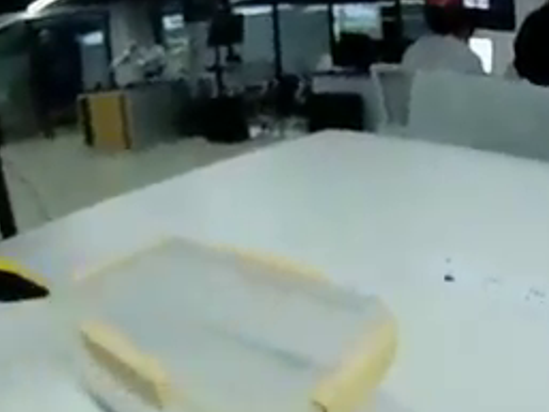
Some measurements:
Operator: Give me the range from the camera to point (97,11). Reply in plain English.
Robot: Point (97,11) sits 465.4 centimeters from the camera.
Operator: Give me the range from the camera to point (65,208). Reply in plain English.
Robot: Point (65,208) sits 298.5 centimeters from the camera.
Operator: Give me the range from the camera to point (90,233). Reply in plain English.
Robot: Point (90,233) sits 54.1 centimeters from the camera.
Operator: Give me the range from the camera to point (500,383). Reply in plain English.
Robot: Point (500,383) sits 25.4 centimeters from the camera.
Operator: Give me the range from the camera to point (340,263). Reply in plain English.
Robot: Point (340,263) sits 42.9 centimeters from the camera.
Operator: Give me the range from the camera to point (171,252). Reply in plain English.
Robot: Point (171,252) sits 29.9 centimeters from the camera.
